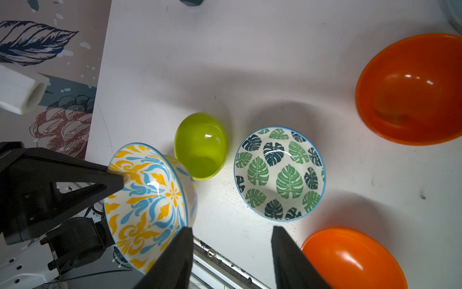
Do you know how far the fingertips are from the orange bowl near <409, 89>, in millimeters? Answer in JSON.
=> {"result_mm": 285}
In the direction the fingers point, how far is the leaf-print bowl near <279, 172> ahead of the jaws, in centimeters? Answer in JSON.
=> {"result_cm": 14.9}
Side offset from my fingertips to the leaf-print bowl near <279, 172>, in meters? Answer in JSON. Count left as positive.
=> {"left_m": -0.076}
